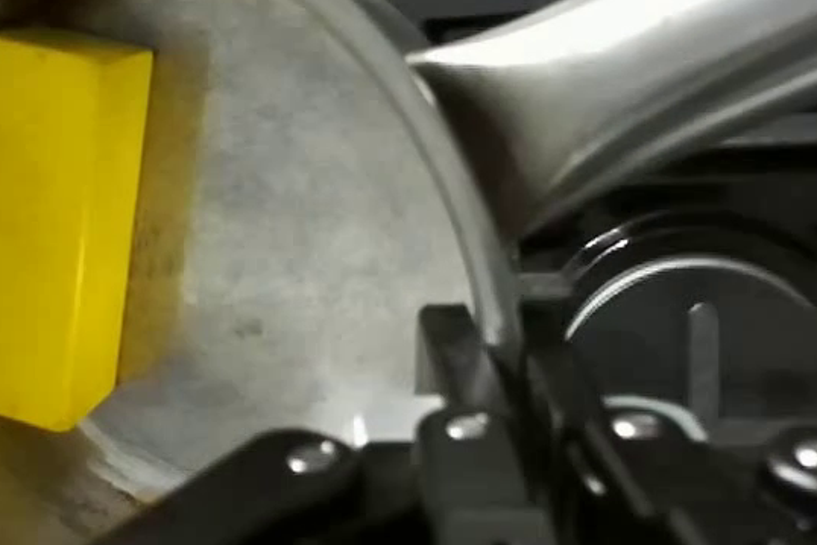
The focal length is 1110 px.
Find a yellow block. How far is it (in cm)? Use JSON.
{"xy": [46, 231], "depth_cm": 21.8}
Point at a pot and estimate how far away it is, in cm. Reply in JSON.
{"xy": [298, 170], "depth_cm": 21.6}
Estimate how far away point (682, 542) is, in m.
0.10
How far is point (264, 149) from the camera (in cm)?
21.7
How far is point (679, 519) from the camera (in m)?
0.10
